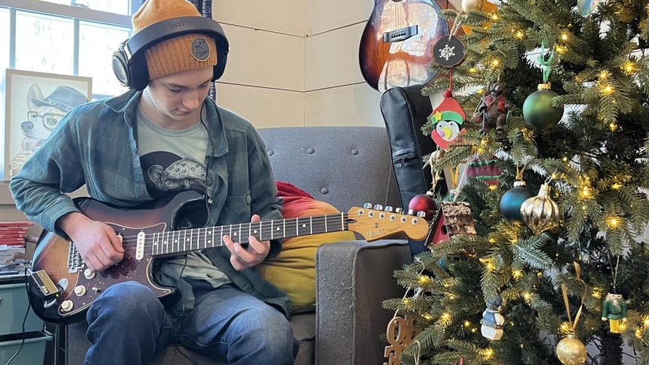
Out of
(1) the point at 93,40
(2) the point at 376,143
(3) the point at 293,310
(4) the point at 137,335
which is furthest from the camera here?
(1) the point at 93,40

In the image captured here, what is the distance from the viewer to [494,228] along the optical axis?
129cm

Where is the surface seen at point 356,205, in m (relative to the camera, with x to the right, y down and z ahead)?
(0.10, 0.07, 2.05)

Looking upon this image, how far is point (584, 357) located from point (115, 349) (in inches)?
35.0

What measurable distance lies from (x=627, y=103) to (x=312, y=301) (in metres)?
0.87

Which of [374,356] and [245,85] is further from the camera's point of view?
[245,85]

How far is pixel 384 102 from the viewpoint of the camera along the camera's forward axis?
174 cm

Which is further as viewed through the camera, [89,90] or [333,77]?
[333,77]

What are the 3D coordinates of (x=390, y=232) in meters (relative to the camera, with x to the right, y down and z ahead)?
(0.15, 0.11, 1.42)

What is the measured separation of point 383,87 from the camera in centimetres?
238

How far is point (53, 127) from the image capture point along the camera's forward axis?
2248mm

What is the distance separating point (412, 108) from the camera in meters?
1.67

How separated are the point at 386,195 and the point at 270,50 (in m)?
1.16

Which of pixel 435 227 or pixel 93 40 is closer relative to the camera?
pixel 435 227

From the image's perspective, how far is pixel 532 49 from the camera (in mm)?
1241

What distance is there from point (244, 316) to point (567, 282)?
2.18ft

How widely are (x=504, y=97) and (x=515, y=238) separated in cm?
29

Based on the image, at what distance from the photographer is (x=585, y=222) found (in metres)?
1.22

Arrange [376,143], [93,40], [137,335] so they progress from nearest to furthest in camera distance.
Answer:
[137,335] < [376,143] < [93,40]

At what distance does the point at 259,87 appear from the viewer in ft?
9.27

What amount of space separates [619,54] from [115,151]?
115 centimetres

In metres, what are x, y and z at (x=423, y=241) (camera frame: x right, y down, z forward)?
(0.23, 0.14, 1.51)

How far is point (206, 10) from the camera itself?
8.43 ft
